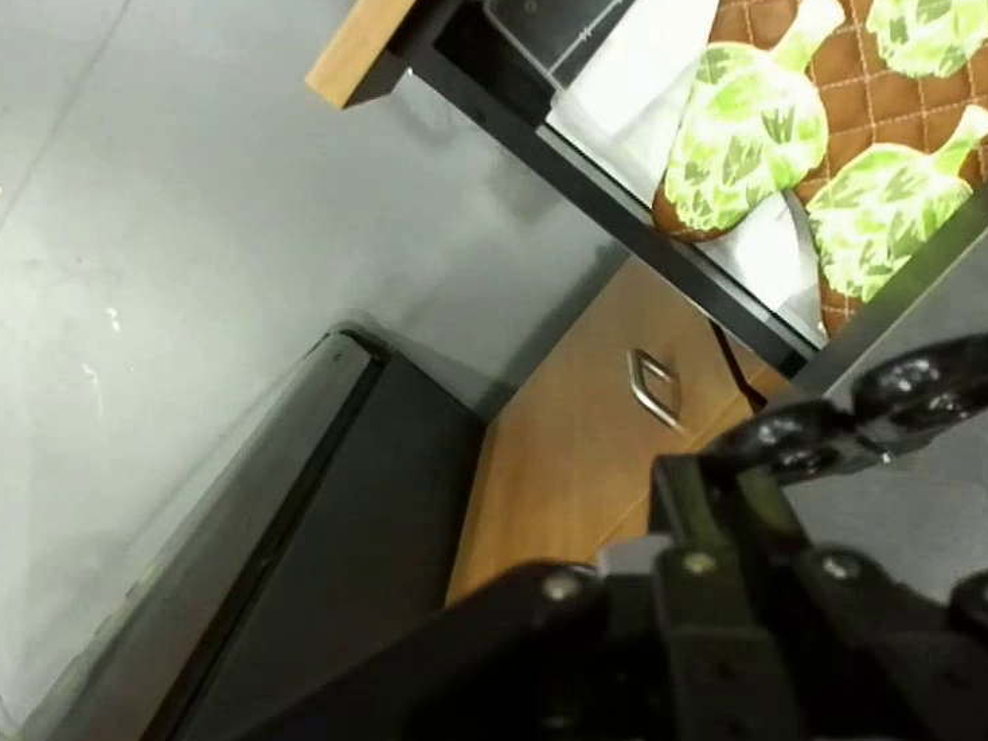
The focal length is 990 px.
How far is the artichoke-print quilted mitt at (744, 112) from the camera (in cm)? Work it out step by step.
Physical size ≈ 6.4 cm
Edge pixels: (690, 94), (826, 139)
Apparent size = √((826 − 690)² + (139 − 94)²) = 143 px
Distance from the camera = focal length × physical size ÷ apparent size = 990 × 6.4 ÷ 143 = 44.3 cm
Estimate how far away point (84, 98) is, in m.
1.207
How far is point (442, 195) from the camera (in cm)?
124.1
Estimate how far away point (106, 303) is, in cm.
130.5
